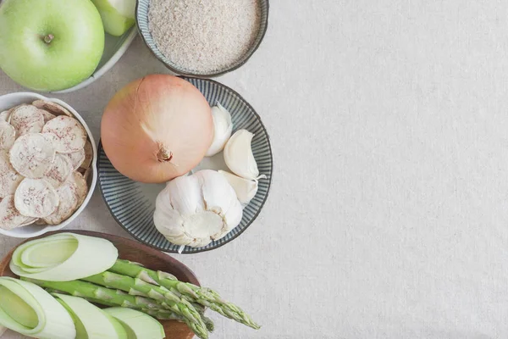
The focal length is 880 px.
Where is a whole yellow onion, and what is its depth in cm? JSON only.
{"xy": [157, 129], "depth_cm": 60.1}
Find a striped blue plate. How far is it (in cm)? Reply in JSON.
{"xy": [143, 196], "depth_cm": 66.6}
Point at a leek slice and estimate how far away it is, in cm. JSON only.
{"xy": [63, 258], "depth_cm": 63.9}
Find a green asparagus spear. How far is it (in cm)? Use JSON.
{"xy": [151, 312], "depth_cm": 65.0}
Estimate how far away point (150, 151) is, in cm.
60.4
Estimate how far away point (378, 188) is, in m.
0.69
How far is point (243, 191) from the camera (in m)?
0.65
